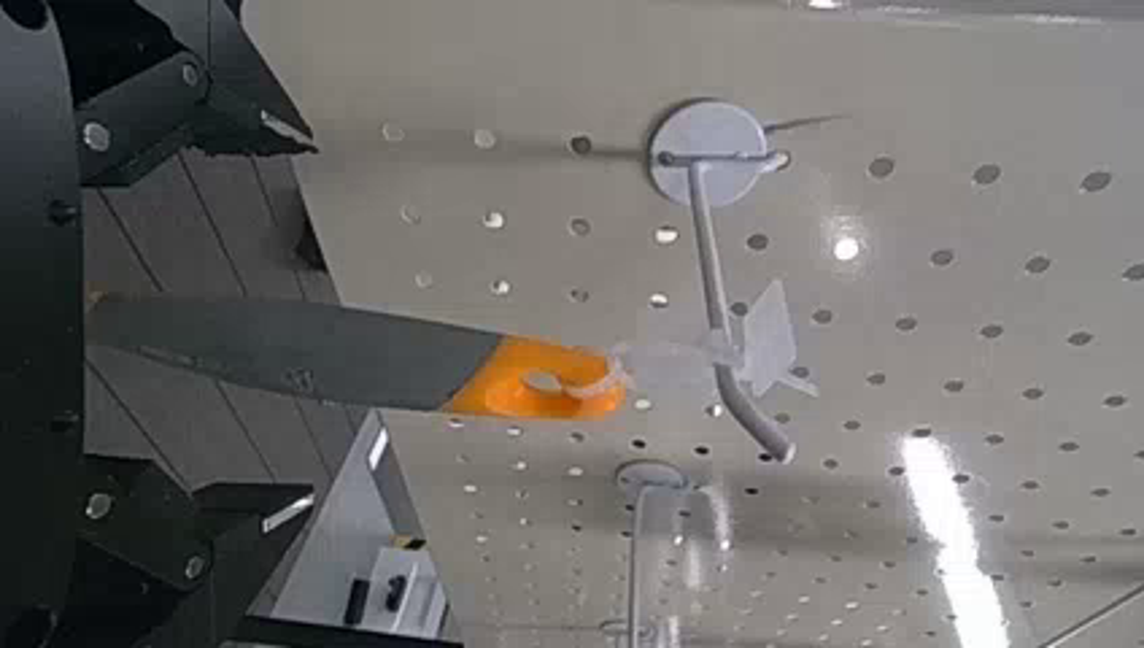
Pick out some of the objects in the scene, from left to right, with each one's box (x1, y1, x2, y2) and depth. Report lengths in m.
- gray and orange handle: [86, 294, 626, 418], 0.116 m
- white pegboard: [248, 0, 1144, 648], 0.184 m
- white metal hook: [615, 462, 688, 648], 0.290 m
- white metal hook: [650, 103, 796, 462], 0.169 m

